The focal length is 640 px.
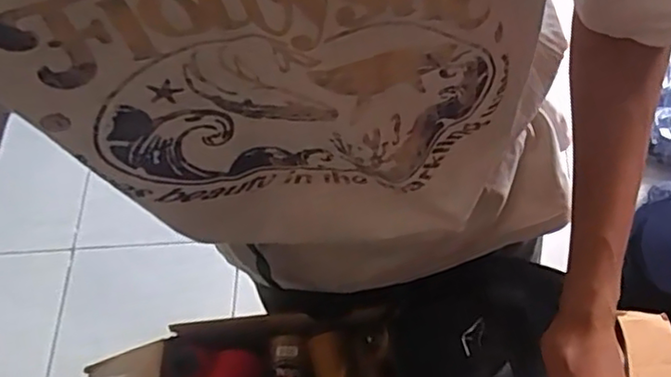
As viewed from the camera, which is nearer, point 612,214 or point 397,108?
point 397,108

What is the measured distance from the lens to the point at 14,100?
1.054 feet

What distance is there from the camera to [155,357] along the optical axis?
723mm

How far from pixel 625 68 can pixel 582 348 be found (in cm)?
19.7

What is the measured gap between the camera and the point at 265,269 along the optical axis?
56.1 cm

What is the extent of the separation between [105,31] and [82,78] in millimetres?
32

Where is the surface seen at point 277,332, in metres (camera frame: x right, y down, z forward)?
(-0.055, 0.155, 0.733)

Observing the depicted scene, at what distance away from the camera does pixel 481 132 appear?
1.255ft

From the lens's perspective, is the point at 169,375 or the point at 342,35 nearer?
the point at 342,35

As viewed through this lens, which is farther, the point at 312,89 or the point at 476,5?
the point at 312,89

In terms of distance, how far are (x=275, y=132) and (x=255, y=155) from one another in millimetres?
25

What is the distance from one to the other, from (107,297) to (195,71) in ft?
4.812

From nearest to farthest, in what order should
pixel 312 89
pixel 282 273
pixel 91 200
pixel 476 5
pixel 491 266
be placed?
pixel 476 5 → pixel 312 89 → pixel 282 273 → pixel 491 266 → pixel 91 200

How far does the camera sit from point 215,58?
0.316 metres

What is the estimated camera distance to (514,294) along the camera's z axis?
65.8 centimetres

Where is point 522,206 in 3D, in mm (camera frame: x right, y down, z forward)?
(177, 17, 578)

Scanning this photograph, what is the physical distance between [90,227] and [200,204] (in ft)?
4.574

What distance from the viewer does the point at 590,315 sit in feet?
1.403

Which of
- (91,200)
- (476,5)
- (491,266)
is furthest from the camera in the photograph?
(91,200)

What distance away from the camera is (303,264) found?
588 mm

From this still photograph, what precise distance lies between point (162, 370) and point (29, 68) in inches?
18.68

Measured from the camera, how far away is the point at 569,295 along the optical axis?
1.441 ft

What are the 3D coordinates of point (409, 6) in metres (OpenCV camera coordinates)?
(0.035, -0.085, 0.292)
